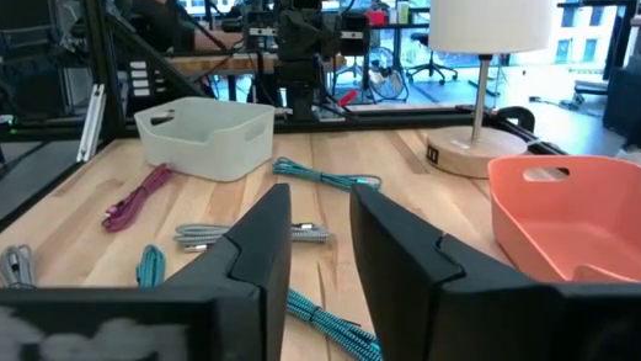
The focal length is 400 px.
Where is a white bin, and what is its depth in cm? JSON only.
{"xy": [214, 141], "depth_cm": 54.8}
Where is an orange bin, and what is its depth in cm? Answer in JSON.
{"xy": [589, 214], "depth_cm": 41.0}
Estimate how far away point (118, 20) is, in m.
0.704
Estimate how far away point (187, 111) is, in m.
0.725
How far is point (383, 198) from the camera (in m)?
0.097
